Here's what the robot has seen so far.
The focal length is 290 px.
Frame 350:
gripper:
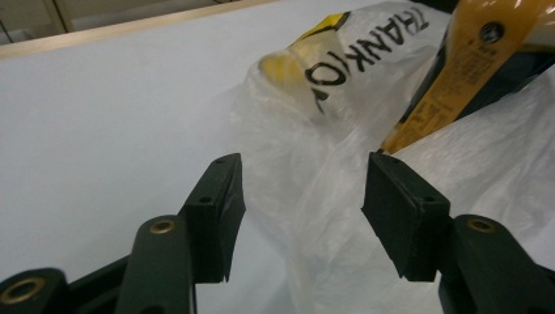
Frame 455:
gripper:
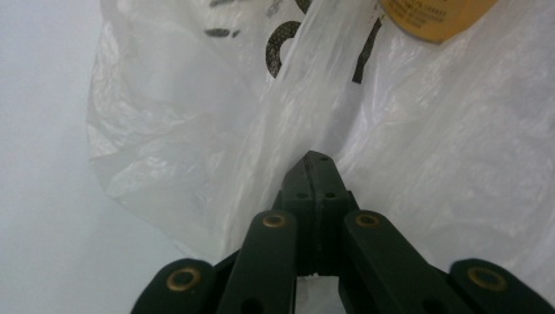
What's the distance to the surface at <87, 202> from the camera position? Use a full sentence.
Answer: From where the picture was taken, the surface at <87, 202> is about 12.6 cm away.
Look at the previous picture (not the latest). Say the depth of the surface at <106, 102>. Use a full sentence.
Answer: The z-distance from the camera to the surface at <106, 102> is 23.8 cm.
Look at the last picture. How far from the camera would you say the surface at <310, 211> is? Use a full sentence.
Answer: Measured from the camera, the surface at <310, 211> is 7.7 cm away.
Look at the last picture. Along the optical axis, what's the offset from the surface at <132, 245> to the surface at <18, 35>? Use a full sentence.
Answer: How much farther the surface at <18, 35> is than the surface at <132, 245> from the camera: 3.3 cm.
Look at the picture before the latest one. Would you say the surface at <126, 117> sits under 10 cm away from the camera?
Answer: No.
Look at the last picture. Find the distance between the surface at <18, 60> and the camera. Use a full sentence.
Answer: In camera coordinates, the surface at <18, 60> has a depth of 14.9 cm.
